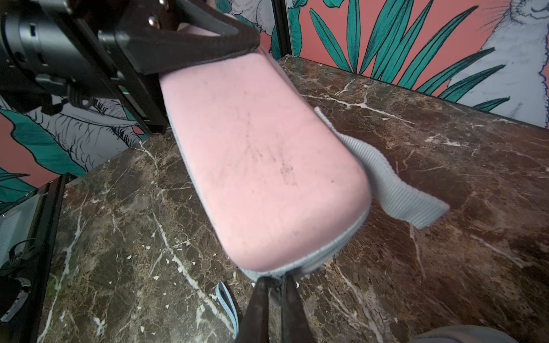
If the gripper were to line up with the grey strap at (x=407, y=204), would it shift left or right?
right
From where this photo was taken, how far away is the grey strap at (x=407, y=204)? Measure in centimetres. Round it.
9
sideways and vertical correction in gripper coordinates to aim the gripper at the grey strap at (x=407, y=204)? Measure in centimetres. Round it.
6 right and 4 up
